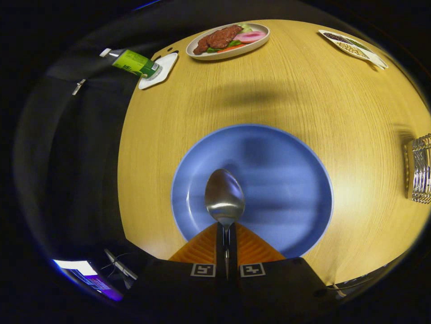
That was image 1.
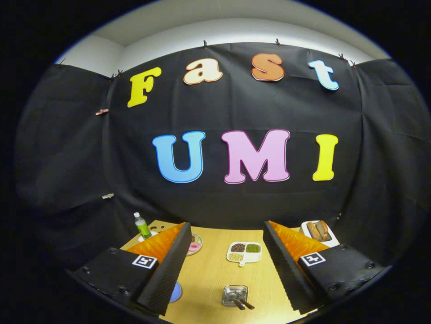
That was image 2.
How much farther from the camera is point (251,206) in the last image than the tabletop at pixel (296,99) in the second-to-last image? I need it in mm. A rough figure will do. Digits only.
644
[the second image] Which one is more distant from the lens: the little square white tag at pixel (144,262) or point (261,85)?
point (261,85)
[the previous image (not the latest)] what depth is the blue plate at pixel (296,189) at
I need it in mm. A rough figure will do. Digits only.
145
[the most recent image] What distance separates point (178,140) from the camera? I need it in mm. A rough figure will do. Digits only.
830
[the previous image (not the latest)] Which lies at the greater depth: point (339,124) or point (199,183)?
point (199,183)
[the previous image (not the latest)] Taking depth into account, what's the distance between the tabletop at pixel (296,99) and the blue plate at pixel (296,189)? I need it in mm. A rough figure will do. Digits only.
136
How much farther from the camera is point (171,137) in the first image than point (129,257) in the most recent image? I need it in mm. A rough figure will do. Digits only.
200
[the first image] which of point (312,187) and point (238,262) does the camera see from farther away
point (312,187)
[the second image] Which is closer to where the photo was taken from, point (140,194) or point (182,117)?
point (182,117)
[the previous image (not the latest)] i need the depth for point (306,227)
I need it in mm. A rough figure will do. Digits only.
130
